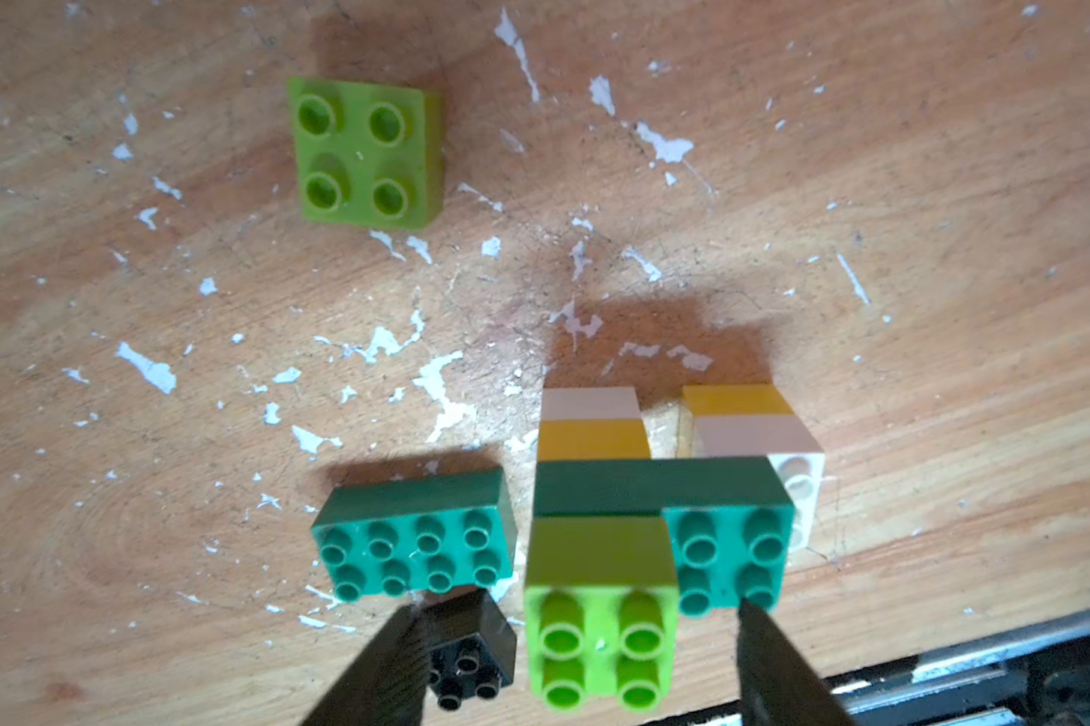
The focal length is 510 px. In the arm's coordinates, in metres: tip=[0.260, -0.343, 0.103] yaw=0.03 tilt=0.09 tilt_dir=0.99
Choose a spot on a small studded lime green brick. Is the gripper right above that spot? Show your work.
Small studded lime green brick: at (367, 128)
Spot straight below the gripper: (571, 574)
Error right in the picture ≈ -0.046 m
Error up in the picture ≈ 0.082 m
Picture right, in the arm's axes = (cos(yaw), sin(yaw)) = (cos(0.03), sin(0.03)) = (1.000, 0.030)
Picture up, in the arm's axes = (-sin(yaw), cos(yaw)) = (-0.030, 1.000)
Move = error right × picture right + error up × picture up = -0.046 × (1.000, 0.030) + 0.082 × (-0.030, 1.000) = (-0.048, 0.081) m
Target = tip + move = (0.260, -0.343) + (-0.048, 0.081) = (0.212, -0.262) m
Length of the move = √((-0.048)² + 0.081²) = 0.094 m
Lined up (within 0.02 m)? 0.094 ≥ 0.02, so no
